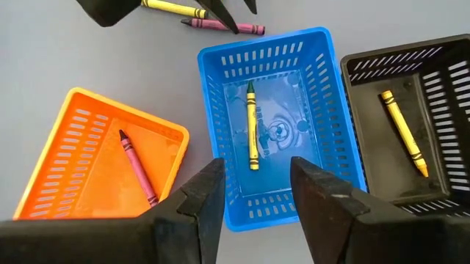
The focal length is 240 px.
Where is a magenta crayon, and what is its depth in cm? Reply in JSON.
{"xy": [137, 168], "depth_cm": 24.3}
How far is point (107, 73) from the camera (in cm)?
26.4
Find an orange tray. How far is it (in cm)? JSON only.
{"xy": [84, 186], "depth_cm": 25.0}
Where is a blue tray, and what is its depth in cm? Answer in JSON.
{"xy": [286, 61], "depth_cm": 23.6}
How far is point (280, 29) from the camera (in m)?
0.26
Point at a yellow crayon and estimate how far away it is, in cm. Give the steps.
Pixel: (387, 96)
Edge pixels: (385, 91), (427, 177)
Span in the image = sqrt((427 - 385)^2 + (177 - 91)^2) = 96 px
Real span ≈ 9.3 cm
Distance = focal length * real span / span in the image = 240 * 9.3 / 96 = 23.2 cm
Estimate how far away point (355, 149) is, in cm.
18.9
